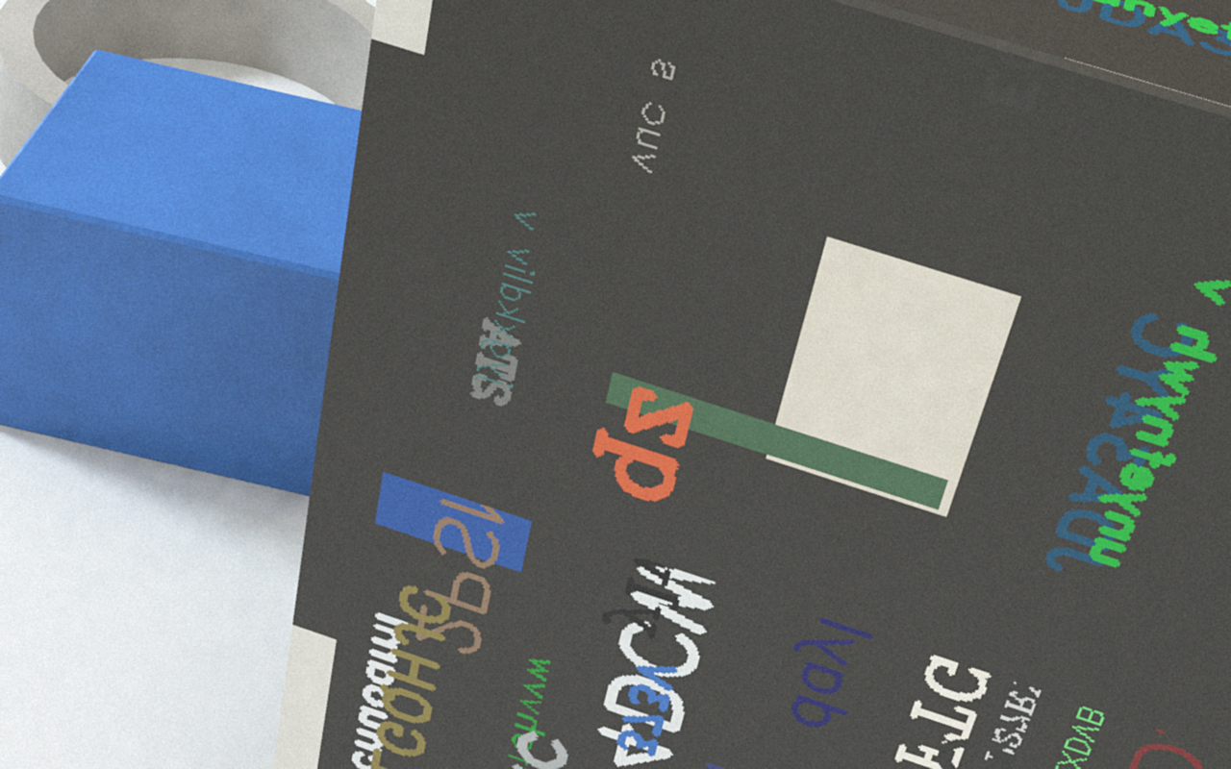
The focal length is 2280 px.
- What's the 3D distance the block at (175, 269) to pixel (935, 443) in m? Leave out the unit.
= 0.177
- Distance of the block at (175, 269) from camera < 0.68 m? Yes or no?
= yes
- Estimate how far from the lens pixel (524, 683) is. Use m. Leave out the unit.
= 0.294
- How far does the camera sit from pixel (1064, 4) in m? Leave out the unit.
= 0.242
